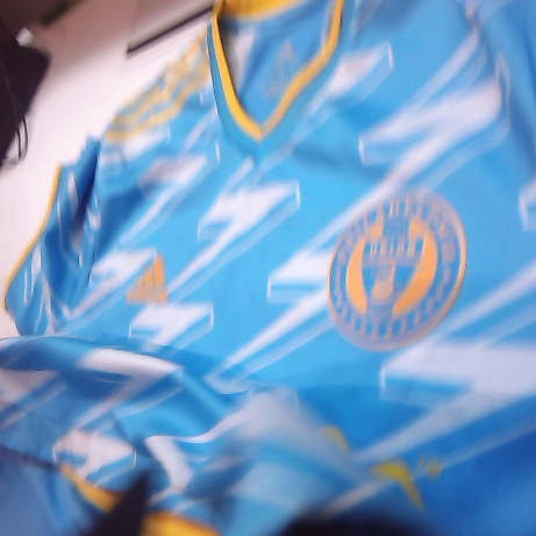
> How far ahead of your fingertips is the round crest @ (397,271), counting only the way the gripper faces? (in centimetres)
14.6
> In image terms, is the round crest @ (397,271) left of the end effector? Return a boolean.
False
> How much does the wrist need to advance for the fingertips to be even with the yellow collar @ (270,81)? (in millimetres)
313
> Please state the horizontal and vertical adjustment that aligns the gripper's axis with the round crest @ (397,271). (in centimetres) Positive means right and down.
6.1, 4.2
